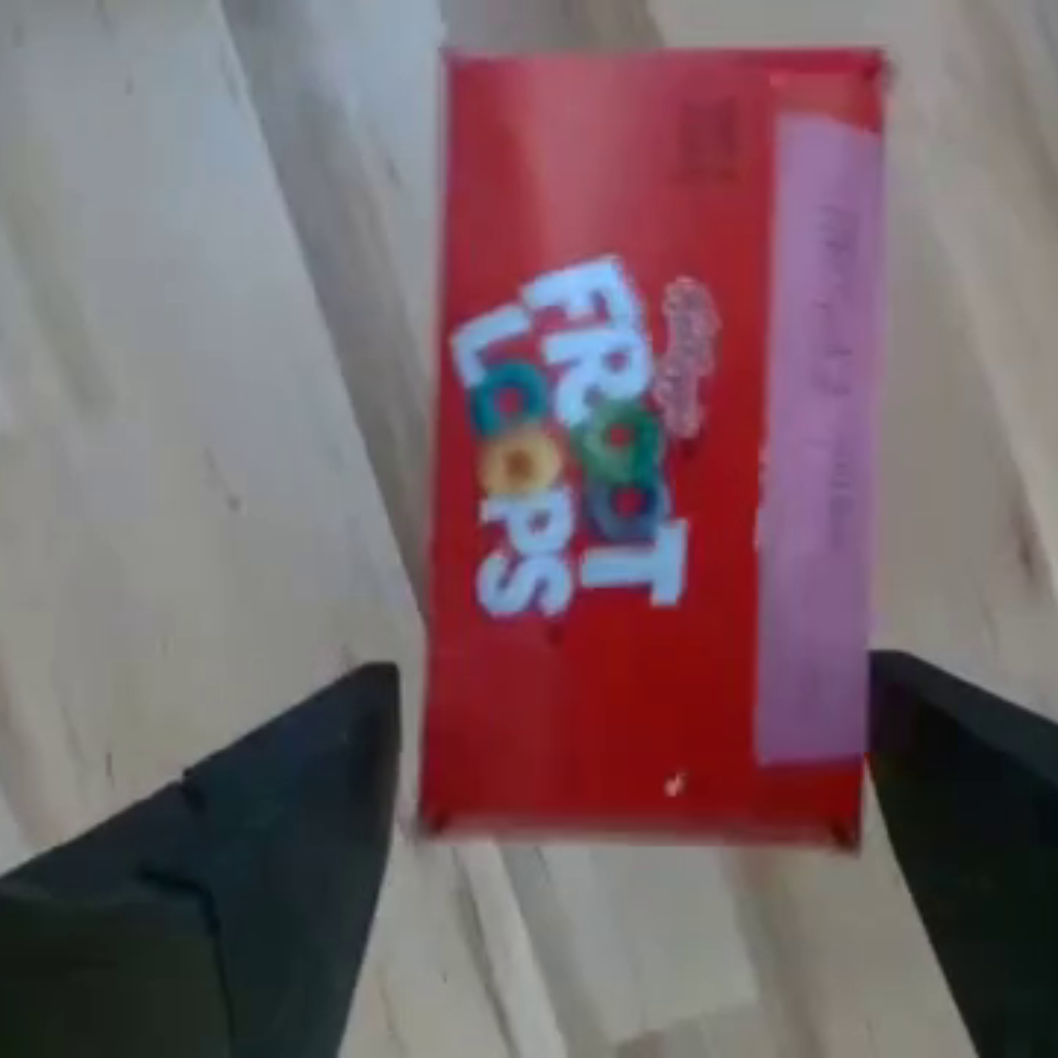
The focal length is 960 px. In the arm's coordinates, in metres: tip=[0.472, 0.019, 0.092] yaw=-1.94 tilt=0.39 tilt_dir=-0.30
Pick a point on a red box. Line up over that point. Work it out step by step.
Red box: pixel (662, 192)
Where the gripper would land: (642, 689)
Error right in the image ≈ 0.002 m
Error up in the image ≈ 0.051 m
Image right, in the arm's axes = (cos(yaw), sin(yaw)) = (cos(-1.94), sin(-1.94)) = (-0.361, -0.933)
Image up, in the arm's axes = (-sin(yaw), cos(yaw)) = (0.933, -0.361)
Move = error right × image right + error up × image up = 0.002 × (-0.361, -0.933) + 0.051 × (0.933, -0.361) = (0.047, -0.020) m
Target = tip + move = (0.472, 0.019) + (0.047, -0.020) = (0.519, -0.001) m
Distance to move = √(0.047² + (-0.020)²) = 0.051 m
Lined up to begin with (within 0.02 m)? 0.051 ≥ 0.02, so no
